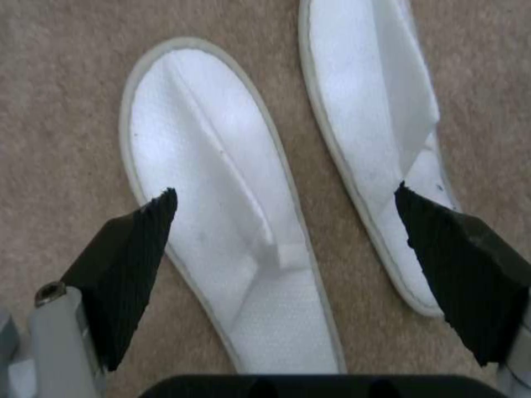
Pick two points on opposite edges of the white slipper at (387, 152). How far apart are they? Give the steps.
Actual span ≈ 8.3 cm
Edge pixels: (338, 166), (435, 139)
Span in pixels = √((435 − 338)² + (166 − 139)²) = 101 px
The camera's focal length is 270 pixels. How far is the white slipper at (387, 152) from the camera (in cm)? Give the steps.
Depth = focal length × actual span ÷ span in pixels = 270 × 8.3 ÷ 101 = 22.2 cm
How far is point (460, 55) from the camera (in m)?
0.254
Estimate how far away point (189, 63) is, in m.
0.187
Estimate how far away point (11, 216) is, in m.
0.184
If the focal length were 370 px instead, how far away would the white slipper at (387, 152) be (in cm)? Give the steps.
Depth = focal length × actual span ÷ span in pixels = 370 × 8.3 ÷ 101 = 30.4 cm
